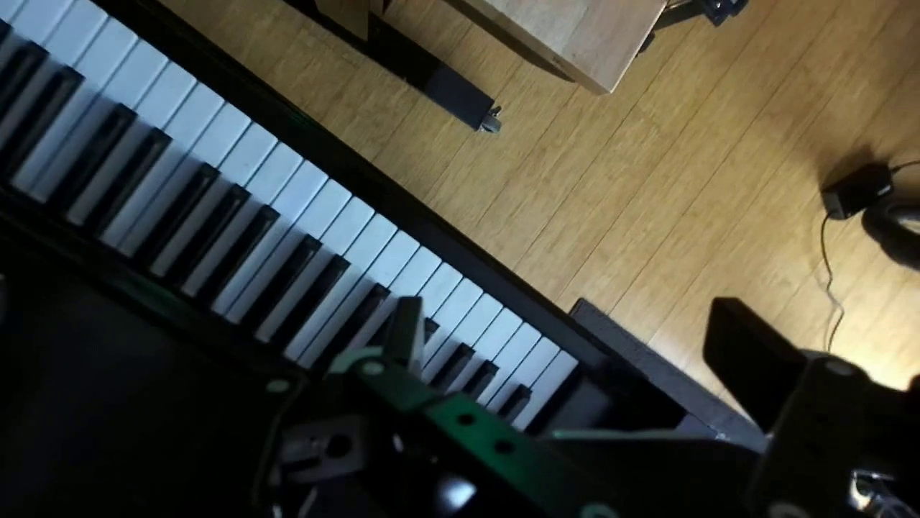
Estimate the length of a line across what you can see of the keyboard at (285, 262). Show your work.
Actual size ≈ 18.2 cm
Edge pixels: (241, 333), (355, 153)
Size in the image = √((355 − 241)² + (333 − 153)²) = 213 px
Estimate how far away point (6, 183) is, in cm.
39.1
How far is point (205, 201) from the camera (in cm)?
42.3
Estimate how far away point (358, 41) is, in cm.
107.1
